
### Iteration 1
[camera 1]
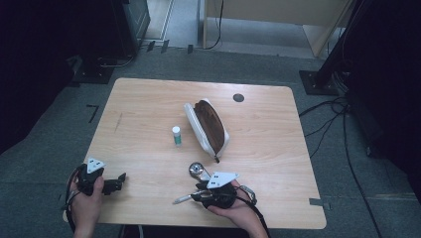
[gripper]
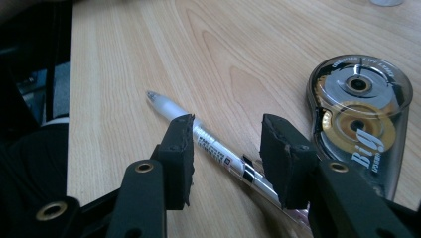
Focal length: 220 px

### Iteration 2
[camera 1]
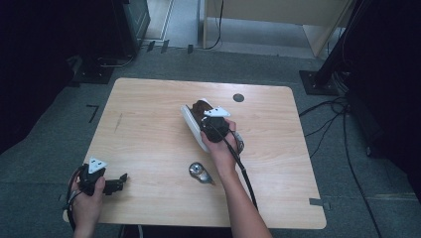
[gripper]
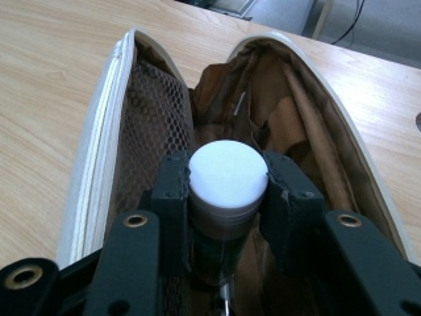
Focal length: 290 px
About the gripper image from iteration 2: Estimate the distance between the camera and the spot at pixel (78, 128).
The camera sees the spot at pixel (78, 128) at a depth of 23.7 cm.
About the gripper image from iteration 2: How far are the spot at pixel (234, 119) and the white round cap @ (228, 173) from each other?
The real-world distance between the spot at pixel (234, 119) and the white round cap @ (228, 173) is approximately 12.8 cm.
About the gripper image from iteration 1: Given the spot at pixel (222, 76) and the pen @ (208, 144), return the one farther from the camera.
Looking at the spot at pixel (222, 76) and the pen @ (208, 144), the one further back is the spot at pixel (222, 76).
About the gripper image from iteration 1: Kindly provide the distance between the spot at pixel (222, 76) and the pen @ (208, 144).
Taking depth into account, the spot at pixel (222, 76) and the pen @ (208, 144) are 6.0 cm apart.
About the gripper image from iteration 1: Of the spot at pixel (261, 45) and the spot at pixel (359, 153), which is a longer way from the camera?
Of the spot at pixel (261, 45) and the spot at pixel (359, 153), the one farther from the camera is the spot at pixel (261, 45).
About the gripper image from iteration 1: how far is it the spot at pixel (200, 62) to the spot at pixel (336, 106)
A string stretched from the spot at pixel (200, 62) to the spot at pixel (336, 106) would measure 10.3 cm.
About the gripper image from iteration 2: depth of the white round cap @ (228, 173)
The camera is separated from the white round cap @ (228, 173) by 9.2 cm.
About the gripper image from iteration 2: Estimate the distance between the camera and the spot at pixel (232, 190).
The distance between the lens and the spot at pixel (232, 190) is 8.8 cm.
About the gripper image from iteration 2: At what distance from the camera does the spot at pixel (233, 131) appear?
The spot at pixel (233, 131) has a depth from the camera of 22.1 cm.
